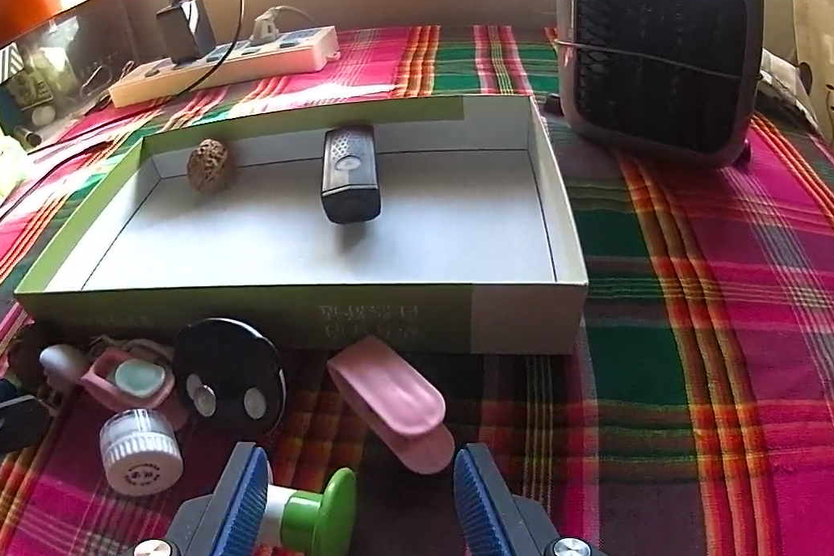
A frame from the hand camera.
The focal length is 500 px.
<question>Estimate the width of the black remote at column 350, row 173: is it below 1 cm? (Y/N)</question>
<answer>N</answer>
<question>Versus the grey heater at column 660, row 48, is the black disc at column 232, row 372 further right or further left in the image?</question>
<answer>left</answer>
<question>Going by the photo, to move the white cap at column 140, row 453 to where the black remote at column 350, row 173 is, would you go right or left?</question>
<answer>right</answer>
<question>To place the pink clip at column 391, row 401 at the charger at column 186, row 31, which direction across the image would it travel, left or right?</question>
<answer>left</answer>
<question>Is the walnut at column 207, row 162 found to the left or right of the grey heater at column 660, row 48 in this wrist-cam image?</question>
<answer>left</answer>
